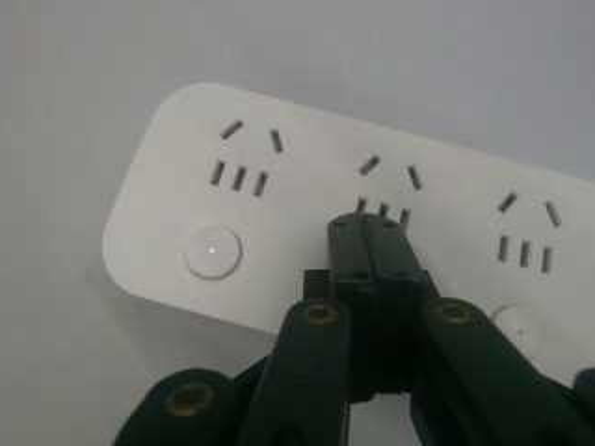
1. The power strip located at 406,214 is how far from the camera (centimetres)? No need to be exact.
11 centimetres from the camera.
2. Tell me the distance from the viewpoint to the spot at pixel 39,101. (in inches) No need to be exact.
I'd say 6 inches.
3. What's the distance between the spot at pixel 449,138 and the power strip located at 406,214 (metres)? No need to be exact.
0.06 metres
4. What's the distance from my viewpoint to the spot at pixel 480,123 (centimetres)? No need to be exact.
That's 16 centimetres.
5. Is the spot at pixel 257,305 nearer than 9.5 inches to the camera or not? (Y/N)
Y
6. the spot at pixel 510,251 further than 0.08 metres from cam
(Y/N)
Y
